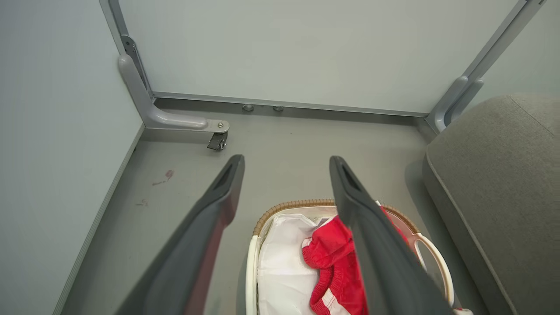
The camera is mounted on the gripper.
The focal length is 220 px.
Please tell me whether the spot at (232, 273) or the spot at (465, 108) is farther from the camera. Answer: The spot at (465, 108) is the farther one.
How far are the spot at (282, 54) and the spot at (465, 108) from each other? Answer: Best guess: 681 mm.
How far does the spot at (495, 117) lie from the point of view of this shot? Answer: I'd estimate 408 mm.
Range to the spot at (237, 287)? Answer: The spot at (237, 287) sits about 404 mm away.
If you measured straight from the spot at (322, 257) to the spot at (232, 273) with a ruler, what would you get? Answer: My estimate is 181 mm.
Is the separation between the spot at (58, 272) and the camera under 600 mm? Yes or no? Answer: yes
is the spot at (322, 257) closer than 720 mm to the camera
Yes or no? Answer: yes
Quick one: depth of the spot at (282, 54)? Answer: 558 mm, roughly.
